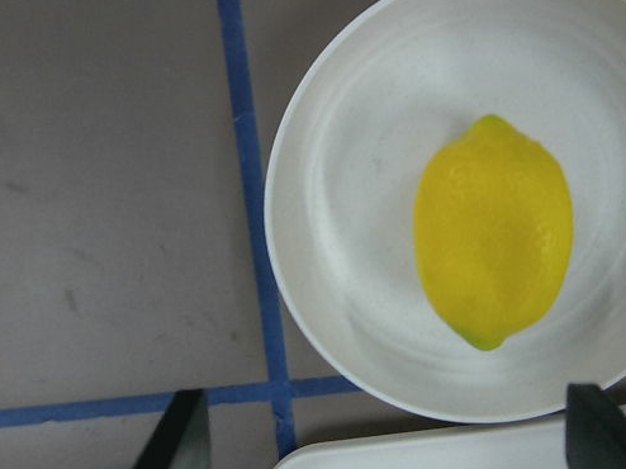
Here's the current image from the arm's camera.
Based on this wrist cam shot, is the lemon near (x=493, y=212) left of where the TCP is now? no
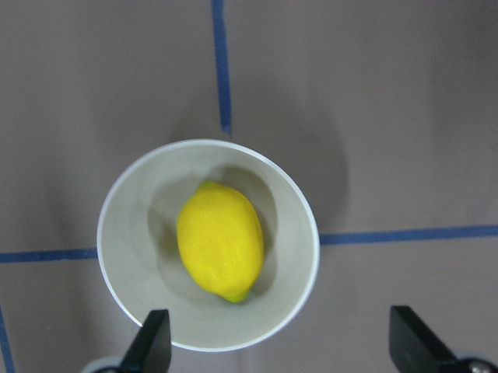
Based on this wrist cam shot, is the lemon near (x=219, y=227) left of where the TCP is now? yes
